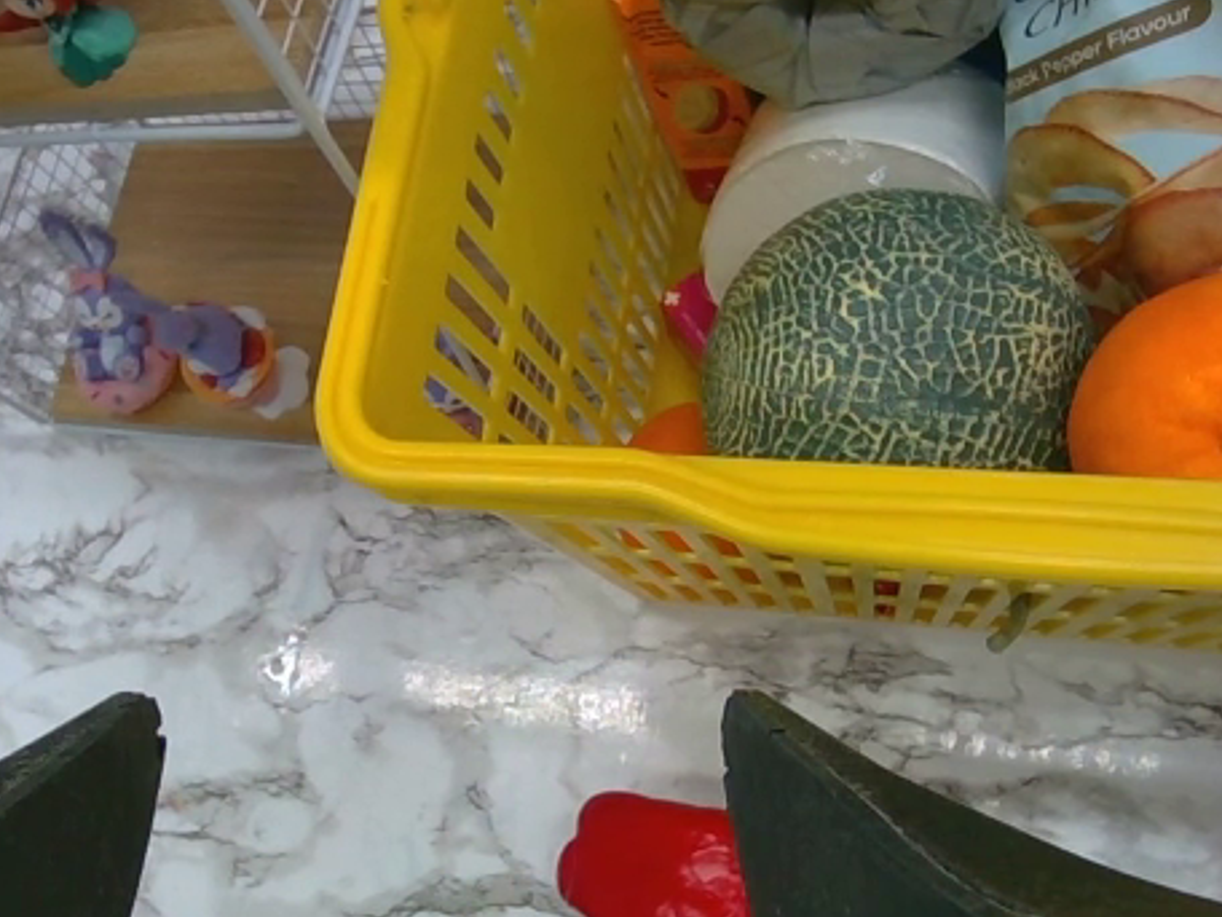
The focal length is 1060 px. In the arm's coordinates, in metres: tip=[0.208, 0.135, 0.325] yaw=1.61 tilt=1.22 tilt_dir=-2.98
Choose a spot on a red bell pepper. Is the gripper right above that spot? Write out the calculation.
Red bell pepper: at (647, 867)
Going straight down, the gripper lands at: (686, 847)
Error right in the image ≈ -0.015 m
Error up in the image ≈ -0.006 m
Image right, in the arm's axes = (cos(yaw), sin(yaw)) = (cos(1.61), sin(1.61)) = (-0.039, 0.999)
Image up, in the arm's axes = (-sin(yaw), cos(yaw)) = (-0.999, -0.039)
Move = error right · image right + error up · image up = -0.015 · (-0.039, 0.999) + (-0.006) · (-0.999, -0.039) = (0.007, -0.015) m
Target = tip + move = (0.208, 0.135) + (0.007, -0.015) = (0.215, 0.120) m
Distance to move = √(0.007² + (-0.015)²) = 0.017 m
Lined up (within 0.02 m)? 0.017 < 0.02, so yes
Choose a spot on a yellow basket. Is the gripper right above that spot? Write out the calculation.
Yellow basket: at (529, 223)
Going straight down, the gripper lands at: (686, 847)
Error right in the image ≈ -0.020 m
Error up in the image ≈ 0.187 m
Image right, in the arm's axes = (cos(yaw), sin(yaw)) = (cos(1.61), sin(1.61)) = (-0.039, 0.999)
Image up, in the arm's axes = (-sin(yaw), cos(yaw)) = (-0.999, -0.039)
Move = error right · image right + error up · image up = -0.020 · (-0.039, 0.999) + 0.187 · (-0.999, -0.039) = (-0.186, -0.027) m
Target = tip + move = (0.208, 0.135) + (-0.186, -0.027) = (0.022, 0.108) m
Distance to move = √((-0.186)² + (-0.027)²) = 0.188 m
Lined up (within 0.02 m)? 0.188 ≥ 0.02, so no
